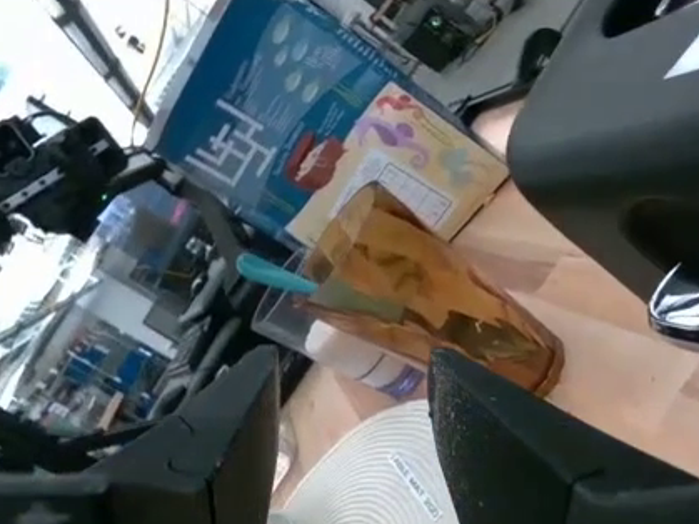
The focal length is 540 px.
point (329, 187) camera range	0.58 metres
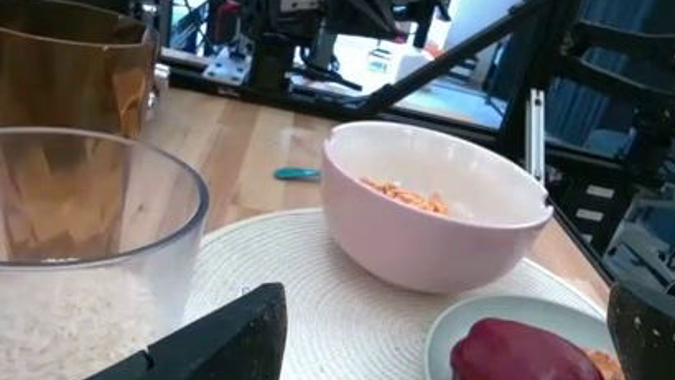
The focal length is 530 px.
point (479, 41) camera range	0.75 metres
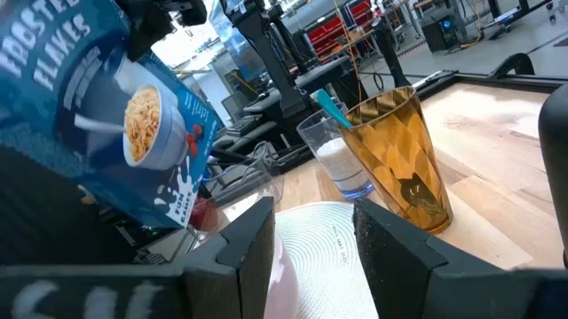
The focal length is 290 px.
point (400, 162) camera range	0.29 metres
